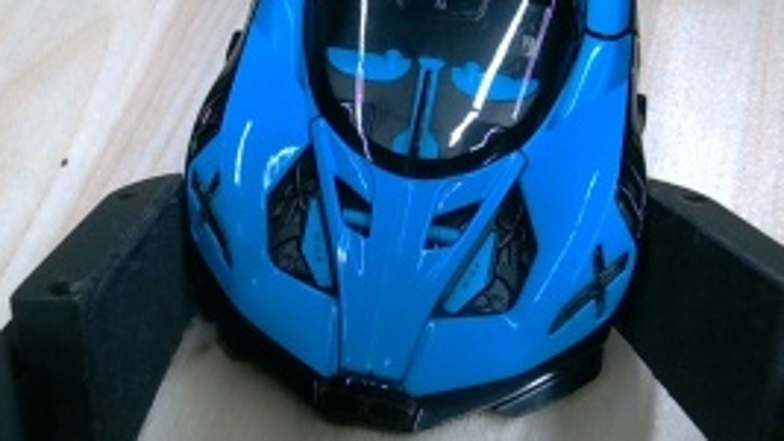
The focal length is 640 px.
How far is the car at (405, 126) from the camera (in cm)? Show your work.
Real span ≈ 6.0 cm
Edges: (195, 126), (638, 126)
Span in pixels = 638 − 195 = 443 px
Depth = focal length × real span / span in pixels = 640 × 6.0 / 443 = 8.7 cm
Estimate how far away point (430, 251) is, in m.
0.081
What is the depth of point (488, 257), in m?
0.080
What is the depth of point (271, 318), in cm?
8.2
